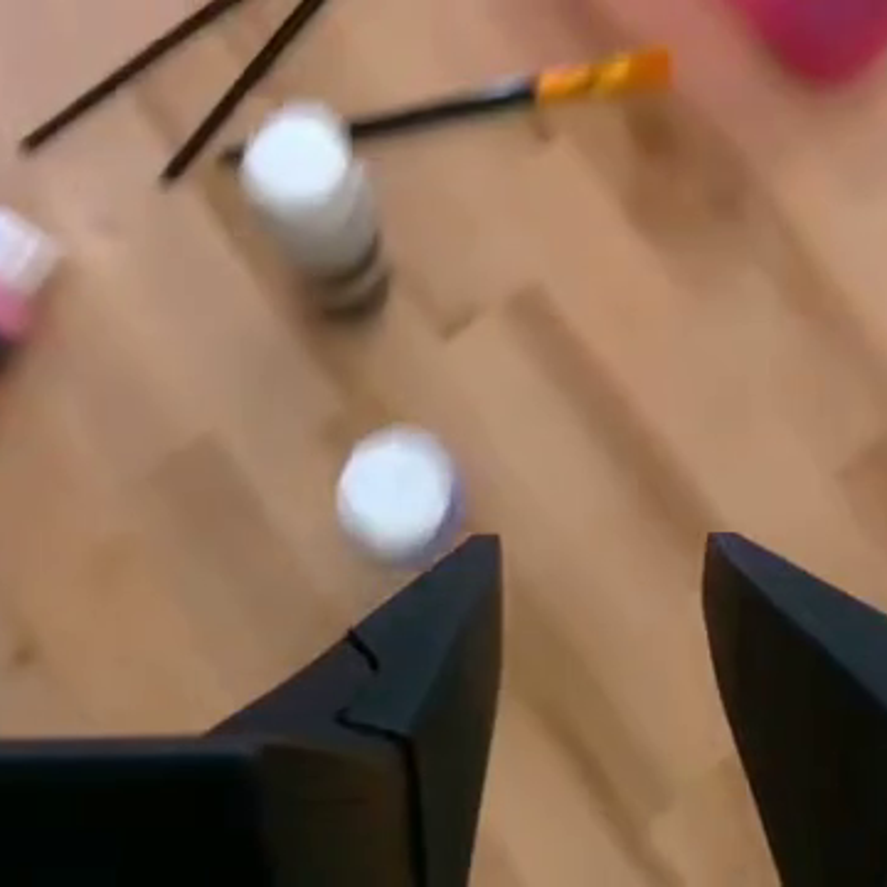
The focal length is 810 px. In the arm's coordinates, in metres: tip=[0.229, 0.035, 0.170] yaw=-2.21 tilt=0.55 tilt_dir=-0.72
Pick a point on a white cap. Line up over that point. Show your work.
White cap: pixel (11, 250)
Going straight down, the gripper lands at: (551, 580)
Gap right in the image ≈ -0.184 m
Gap up in the image ≈ 0.109 m
Image right, in the arm's axes = (cos(yaw), sin(yaw)) = (cos(-2.21), sin(-2.21)) = (-0.597, -0.803)
Image up, in the arm's axes = (-sin(yaw), cos(yaw)) = (0.803, -0.597)
Move = gap right × image right + gap up × image up = -0.184 × (-0.597, -0.803) + 0.109 × (0.803, -0.597) = (0.197, 0.083) m
New position = tip + move = (0.229, 0.035) + (0.197, 0.083) = (0.426, 0.118) m
Distance to move = √(0.197² + 0.083²) = 0.214 m
Lined up already (within 0.02 m)? 0.214 ≥ 0.02, so no
